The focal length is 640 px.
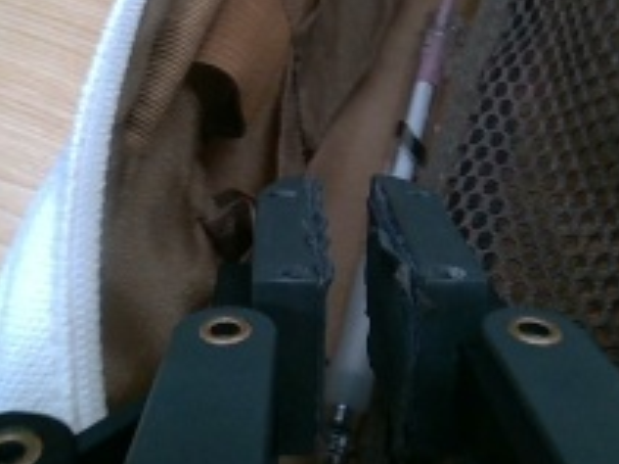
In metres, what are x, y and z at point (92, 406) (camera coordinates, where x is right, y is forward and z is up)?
(-0.022, 0.065, -0.018)

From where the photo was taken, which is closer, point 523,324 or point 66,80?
point 523,324

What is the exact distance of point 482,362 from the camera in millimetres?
71

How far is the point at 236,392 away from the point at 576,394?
33 mm

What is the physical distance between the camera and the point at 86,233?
0.070m

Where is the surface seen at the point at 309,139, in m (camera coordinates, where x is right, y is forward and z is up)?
(0.000, 0.170, 0.025)

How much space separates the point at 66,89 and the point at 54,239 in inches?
6.18

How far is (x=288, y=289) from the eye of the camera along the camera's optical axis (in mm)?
78

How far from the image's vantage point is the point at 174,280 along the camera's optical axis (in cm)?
8.5

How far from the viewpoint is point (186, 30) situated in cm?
9.1

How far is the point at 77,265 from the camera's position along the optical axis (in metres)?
0.076

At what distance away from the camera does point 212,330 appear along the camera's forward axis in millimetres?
72

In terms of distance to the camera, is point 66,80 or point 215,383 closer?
point 215,383

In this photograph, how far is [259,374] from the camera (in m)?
0.065

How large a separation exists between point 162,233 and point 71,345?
0.087ft

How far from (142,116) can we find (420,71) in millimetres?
124

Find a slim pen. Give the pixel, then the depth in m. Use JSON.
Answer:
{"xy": [418, 116], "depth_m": 0.186}

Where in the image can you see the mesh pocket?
[588,71]

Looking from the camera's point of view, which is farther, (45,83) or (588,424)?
(45,83)
